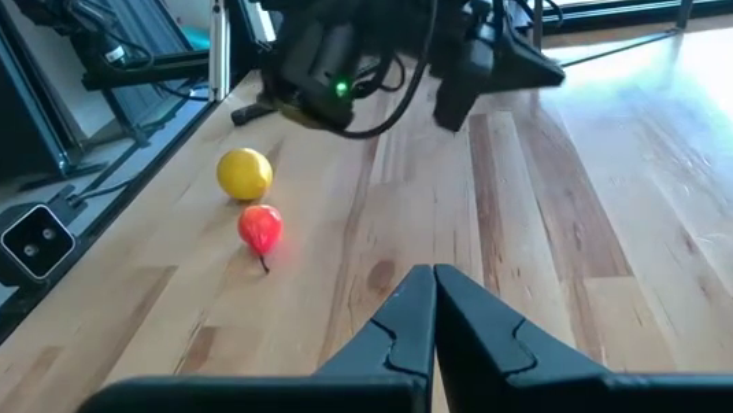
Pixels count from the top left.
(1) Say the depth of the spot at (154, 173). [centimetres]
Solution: 46.7 cm
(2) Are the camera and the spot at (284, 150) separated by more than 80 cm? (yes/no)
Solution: No
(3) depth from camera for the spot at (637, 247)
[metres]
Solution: 0.267 m
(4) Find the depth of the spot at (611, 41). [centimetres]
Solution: 54.3 cm
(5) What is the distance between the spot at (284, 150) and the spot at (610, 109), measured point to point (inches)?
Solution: 12.7 in
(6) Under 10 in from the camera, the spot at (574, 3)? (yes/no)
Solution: No
